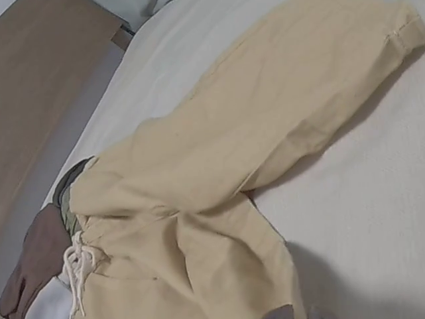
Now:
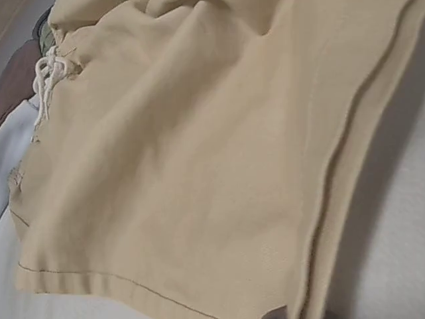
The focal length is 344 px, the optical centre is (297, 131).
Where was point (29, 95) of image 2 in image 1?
[58, 272]
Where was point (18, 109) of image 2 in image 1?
[49, 285]
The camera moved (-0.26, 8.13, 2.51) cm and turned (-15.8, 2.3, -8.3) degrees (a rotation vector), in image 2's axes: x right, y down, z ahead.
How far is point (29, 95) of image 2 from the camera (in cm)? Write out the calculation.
In image 1: (58, 272)
Lens distortion: too large to triangulate
Depth: about 41.4 cm
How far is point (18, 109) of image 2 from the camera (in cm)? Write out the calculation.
In image 1: (49, 285)
Lens distortion: too large to triangulate
Depth: about 39.9 cm
